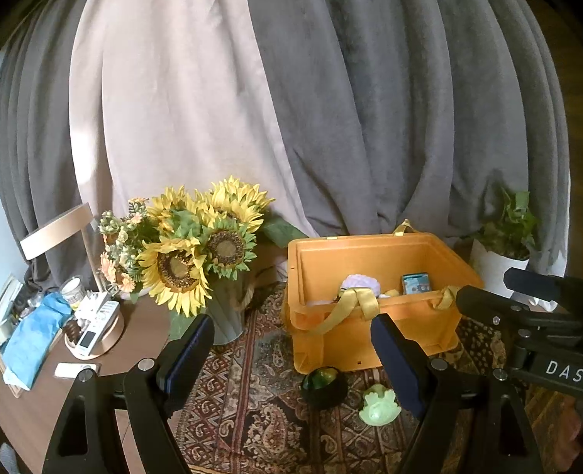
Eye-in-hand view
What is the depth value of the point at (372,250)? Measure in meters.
0.427 meters from the camera.

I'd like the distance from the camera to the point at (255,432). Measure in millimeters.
It's roughly 235 millimeters from the lens.

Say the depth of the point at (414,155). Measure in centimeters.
39.9 centimeters.

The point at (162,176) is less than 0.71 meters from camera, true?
Yes.

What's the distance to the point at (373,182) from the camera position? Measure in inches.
I'd estimate 16.8 inches.

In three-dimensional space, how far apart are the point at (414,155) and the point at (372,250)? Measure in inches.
About 8.2 inches apart.

